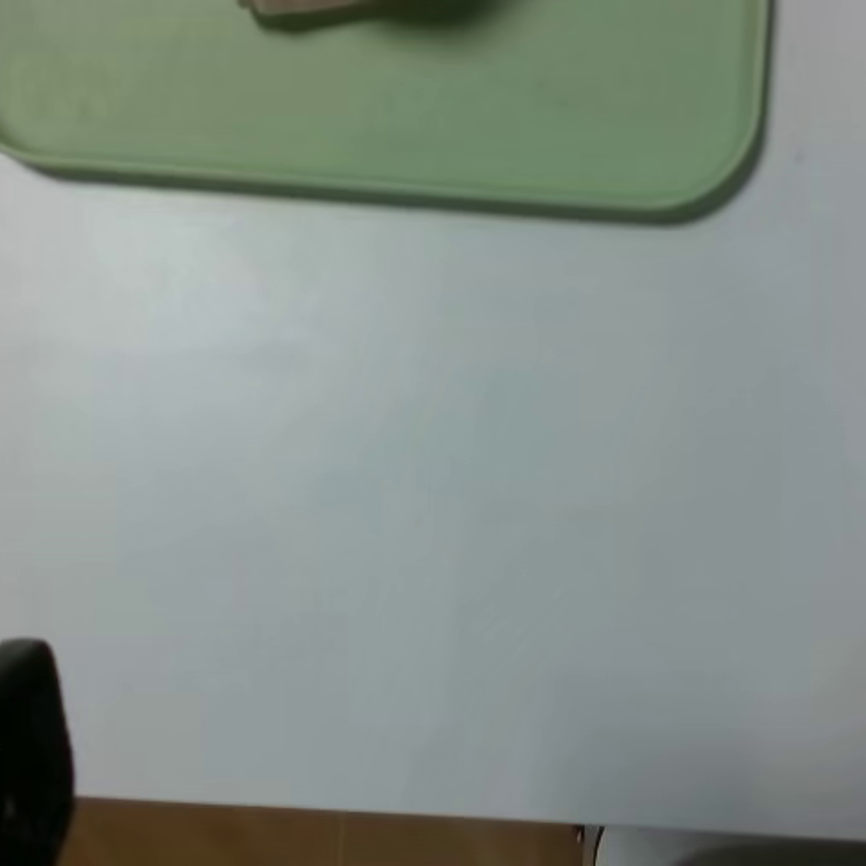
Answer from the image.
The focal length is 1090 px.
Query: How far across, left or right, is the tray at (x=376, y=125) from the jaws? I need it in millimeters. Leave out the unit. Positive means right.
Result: -35
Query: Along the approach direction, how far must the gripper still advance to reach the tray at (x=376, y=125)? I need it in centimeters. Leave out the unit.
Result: 28.6
